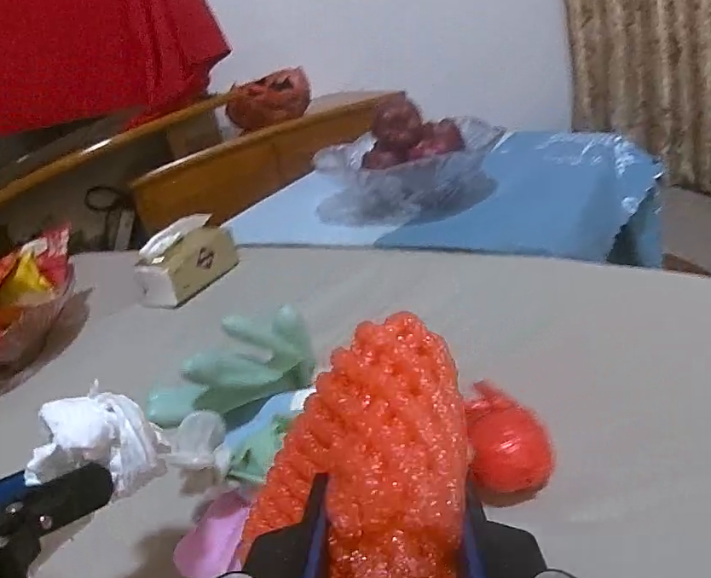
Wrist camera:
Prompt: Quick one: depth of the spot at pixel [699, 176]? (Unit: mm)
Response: 1860 millimeters.

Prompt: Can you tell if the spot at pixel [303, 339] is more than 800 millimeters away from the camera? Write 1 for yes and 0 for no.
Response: 0

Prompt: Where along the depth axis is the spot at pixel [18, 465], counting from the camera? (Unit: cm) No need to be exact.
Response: 41 centimeters.

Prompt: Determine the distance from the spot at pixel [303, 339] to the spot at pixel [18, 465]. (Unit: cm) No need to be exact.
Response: 33 centimeters.

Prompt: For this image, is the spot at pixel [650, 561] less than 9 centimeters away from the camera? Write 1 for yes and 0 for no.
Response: 0

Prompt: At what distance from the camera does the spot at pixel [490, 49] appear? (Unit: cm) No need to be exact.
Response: 206 centimeters.

